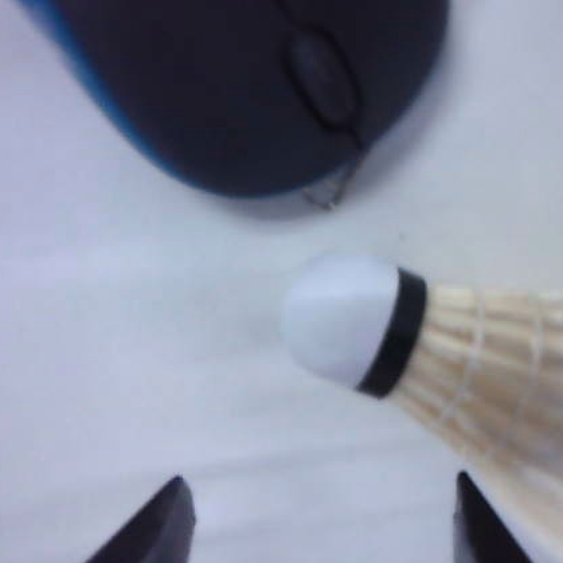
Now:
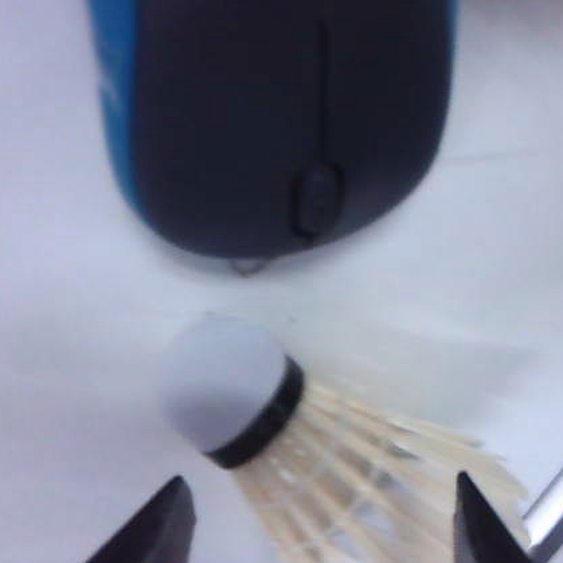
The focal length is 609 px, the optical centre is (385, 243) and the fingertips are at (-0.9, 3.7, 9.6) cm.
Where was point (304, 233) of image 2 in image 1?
[335, 125]
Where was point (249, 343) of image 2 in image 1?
[353, 270]
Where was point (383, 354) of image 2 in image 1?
[514, 238]
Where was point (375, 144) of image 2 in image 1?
out of view
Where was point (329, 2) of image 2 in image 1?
out of view
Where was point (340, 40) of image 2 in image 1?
out of view
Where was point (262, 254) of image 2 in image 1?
[323, 174]
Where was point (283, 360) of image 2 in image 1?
[396, 274]
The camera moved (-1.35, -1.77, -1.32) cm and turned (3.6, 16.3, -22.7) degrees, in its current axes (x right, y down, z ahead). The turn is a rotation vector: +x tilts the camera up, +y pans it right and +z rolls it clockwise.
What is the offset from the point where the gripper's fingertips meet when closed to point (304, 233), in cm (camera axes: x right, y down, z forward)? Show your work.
Same point in image 1: (335, 125)
Lens distortion: small
With the camera's turn undone = (335, 125) rotated by (-3.6, -16.3, 22.7) degrees = (204, 113)
Shift in y = 113 - 233 = -120 px
Pixels from centre = 113 - 243 = -130 px
Depth = (focal length * move down - pixels from centre * move ahead) / shift = (609 * (-1.77) - (-130) * (-1.32)) / (-120) = (-1077.93 - 171.6) / (-120) = -1249.53 / (-120) = 10.4 cm
Right of the camera = (x - centre x) * depth / focal length = (304 - 385) * 10.4 / 609 = -1.4 cm
Down from the camera = (y - centre y) * depth / focal length = (233 - 243) * 10.4 / 609 = -0.2 cm
From the fingertips = (right, down, depth) - fingertips = (-1.4, -0.2, 10.4) - (-0.9, 3.7, 9.6) = (-0.5, -3.9, 0.8) cm
Between the fingers? no
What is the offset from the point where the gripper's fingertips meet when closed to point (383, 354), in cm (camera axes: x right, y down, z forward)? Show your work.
Same point in image 1: (514, 238)
Lens distortion: small
With the camera's turn undone = (514, 238) rotated by (-3.6, -16.3, 22.7) degrees = (328, 291)
Shift in y = 291 - 354 = -63 px
Pixels from centre = 291 - 243 = 48 px
Depth = (focal length * move down - pixels from centre * move ahead) / shift = (609 * (-1.77) - 48 * (-1.32)) / (-63) = (-1077.93 - (-63.36)) / (-63) = -1014.57 / (-63) = 16.1 cm
Right of the camera = (x - centre x) * depth / focal length = (383 - 385) * 16.1 / 609 = -0.1 cm
Down from the camera = (y - centre y) * depth / focal length = (354 - 243) * 16.1 / 609 = 2.9 cm
From the fingertips = (right, down, depth) - fingertips = (-0.1, 2.9, 16.1) - (-0.9, 3.7, 9.6) = (0.8, -0.8, 6.5) cm
Between the fingers? no
